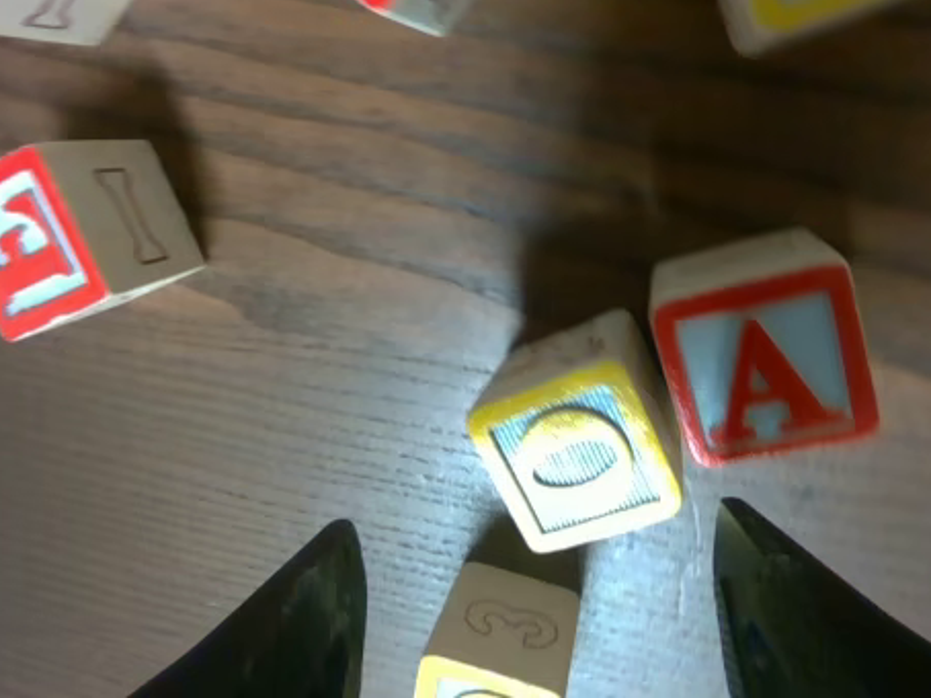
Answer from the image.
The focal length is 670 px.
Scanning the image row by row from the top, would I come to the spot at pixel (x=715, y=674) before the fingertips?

no

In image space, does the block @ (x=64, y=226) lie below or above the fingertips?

above

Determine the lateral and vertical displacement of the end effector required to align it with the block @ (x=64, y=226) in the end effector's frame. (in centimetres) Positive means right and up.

(-8.3, 3.8)

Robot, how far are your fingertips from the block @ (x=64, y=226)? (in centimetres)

10.1

